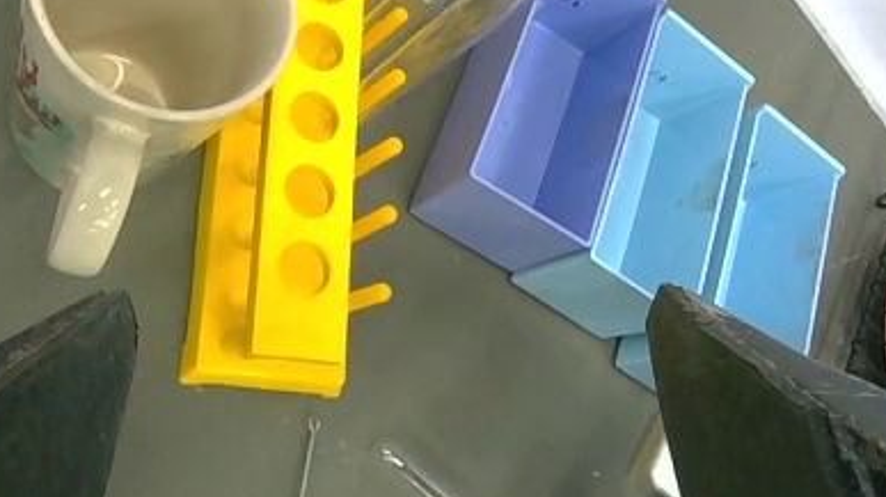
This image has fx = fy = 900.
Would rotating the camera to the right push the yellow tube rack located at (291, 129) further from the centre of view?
yes
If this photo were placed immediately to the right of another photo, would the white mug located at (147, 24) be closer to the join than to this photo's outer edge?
yes
